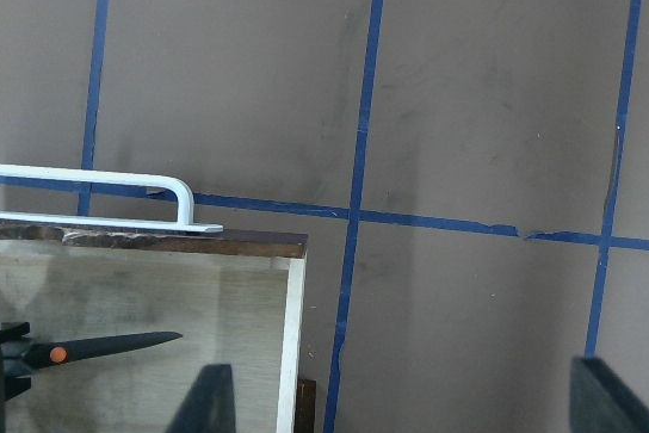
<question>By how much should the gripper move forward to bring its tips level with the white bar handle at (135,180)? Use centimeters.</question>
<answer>~18.5 cm</answer>
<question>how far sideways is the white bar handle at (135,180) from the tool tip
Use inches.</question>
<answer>5.9 in to the left</answer>
